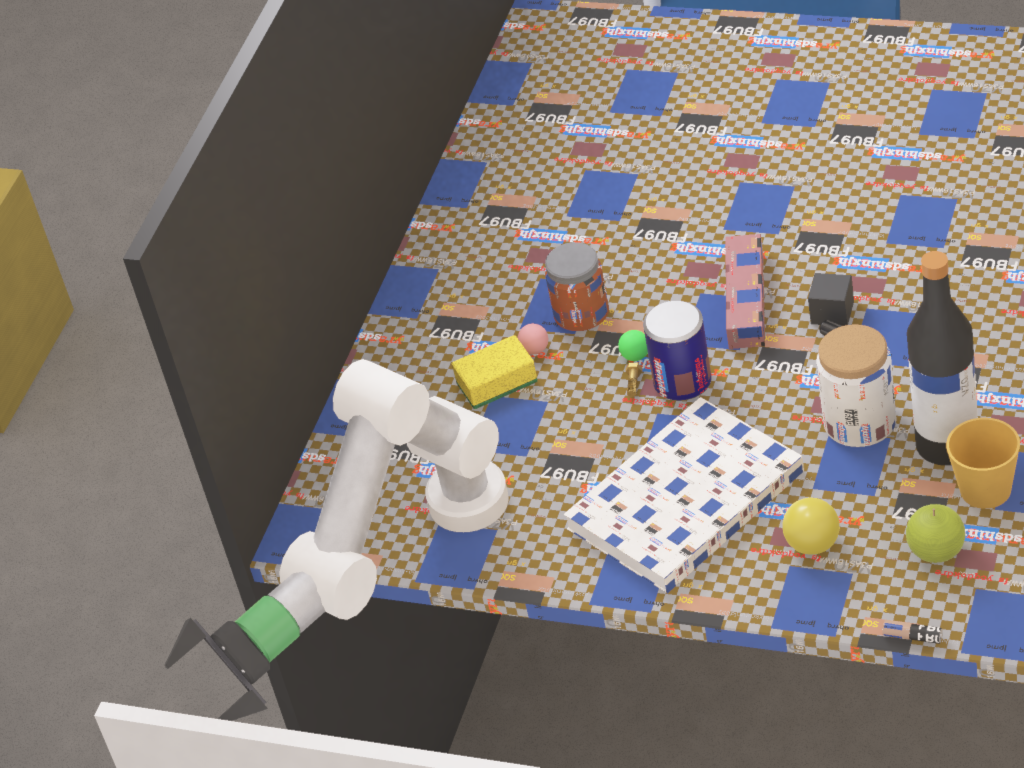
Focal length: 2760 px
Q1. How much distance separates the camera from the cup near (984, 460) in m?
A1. 3.27 m.

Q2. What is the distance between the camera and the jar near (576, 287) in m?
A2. 3.51 m.

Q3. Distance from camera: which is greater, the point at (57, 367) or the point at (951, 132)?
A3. The point at (57, 367).

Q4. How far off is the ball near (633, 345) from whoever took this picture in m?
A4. 3.49 m.

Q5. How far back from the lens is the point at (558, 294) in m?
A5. 3.52 m.

